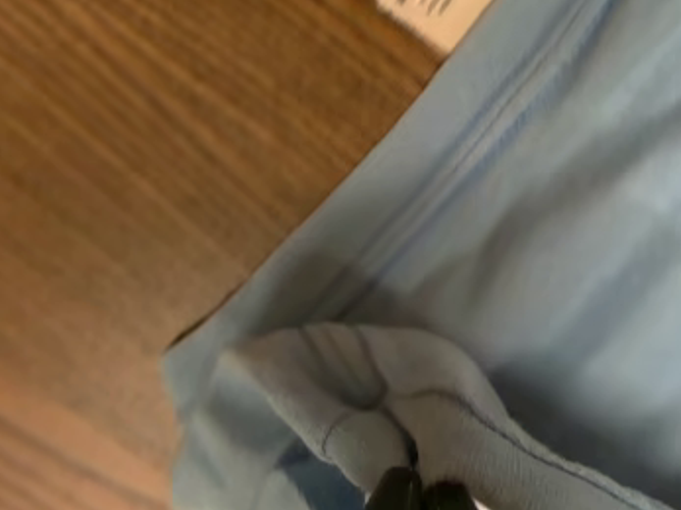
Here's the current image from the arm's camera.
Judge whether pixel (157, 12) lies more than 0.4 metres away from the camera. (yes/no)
No

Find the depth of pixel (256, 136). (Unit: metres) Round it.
0.16 metres

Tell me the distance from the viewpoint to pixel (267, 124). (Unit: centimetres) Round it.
16 centimetres

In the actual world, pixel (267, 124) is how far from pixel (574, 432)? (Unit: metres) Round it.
0.11 metres

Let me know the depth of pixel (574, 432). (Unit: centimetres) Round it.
16 centimetres

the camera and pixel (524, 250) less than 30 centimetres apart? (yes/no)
Yes

